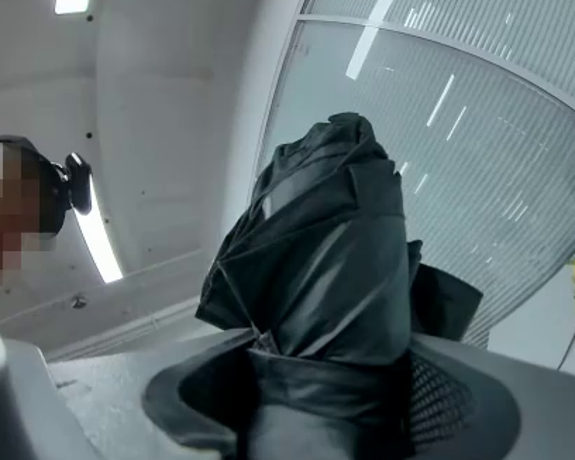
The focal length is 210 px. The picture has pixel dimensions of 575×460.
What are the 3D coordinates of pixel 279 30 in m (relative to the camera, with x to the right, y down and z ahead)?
(-0.111, -1.326, 1.124)

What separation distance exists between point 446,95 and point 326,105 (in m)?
0.593

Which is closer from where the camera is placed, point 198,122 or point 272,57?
point 272,57

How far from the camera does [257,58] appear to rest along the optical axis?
1367mm

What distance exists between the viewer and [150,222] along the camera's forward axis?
2680 millimetres

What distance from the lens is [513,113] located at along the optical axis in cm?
38.5

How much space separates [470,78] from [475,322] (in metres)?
0.949

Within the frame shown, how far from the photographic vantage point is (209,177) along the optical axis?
2537 mm

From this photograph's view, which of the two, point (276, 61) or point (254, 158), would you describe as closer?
point (276, 61)

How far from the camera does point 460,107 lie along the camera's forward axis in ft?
1.705

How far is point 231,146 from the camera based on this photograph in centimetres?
191.5

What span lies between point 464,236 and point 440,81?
589 millimetres

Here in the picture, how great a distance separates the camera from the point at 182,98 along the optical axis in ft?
6.411

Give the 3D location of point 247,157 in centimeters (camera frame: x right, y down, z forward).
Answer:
(-34.2, -59.5, 172.5)

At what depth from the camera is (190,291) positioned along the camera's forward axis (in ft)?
10.957

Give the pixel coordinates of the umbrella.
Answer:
[317, 289]

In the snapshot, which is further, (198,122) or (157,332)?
(157,332)

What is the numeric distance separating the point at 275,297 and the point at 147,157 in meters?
2.699
